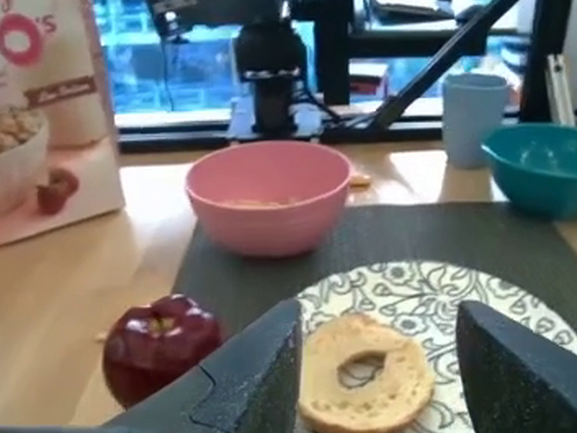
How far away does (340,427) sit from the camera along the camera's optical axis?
11.03 inches

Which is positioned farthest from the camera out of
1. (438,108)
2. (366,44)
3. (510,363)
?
(366,44)

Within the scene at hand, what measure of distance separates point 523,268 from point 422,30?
82.3cm

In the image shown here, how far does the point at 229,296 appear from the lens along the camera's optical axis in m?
0.44

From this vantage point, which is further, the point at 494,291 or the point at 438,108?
the point at 438,108

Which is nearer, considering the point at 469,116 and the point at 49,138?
the point at 49,138

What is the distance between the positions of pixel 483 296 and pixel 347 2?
0.88 meters

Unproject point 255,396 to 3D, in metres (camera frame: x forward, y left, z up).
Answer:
(0.068, 0.004, -0.023)

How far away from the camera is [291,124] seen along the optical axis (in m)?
0.73

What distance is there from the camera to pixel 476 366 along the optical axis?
0.09 m

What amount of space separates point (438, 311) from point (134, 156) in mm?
493

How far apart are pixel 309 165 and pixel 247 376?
0.46 metres

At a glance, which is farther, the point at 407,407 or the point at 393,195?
the point at 393,195

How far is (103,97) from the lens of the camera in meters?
0.55

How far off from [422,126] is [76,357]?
0.53 metres

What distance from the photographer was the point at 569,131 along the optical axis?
1.841 feet

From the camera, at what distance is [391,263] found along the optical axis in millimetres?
428

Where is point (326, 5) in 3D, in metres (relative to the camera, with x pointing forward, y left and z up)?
(1.118, -0.081, 0.444)

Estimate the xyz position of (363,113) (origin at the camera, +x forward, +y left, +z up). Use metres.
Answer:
(0.774, -0.111, 0.151)

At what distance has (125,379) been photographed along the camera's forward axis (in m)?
0.28

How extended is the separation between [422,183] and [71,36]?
39.5cm

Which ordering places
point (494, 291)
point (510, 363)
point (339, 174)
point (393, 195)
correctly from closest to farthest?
point (510, 363) → point (494, 291) → point (339, 174) → point (393, 195)

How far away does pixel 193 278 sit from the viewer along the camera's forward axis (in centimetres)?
46.5
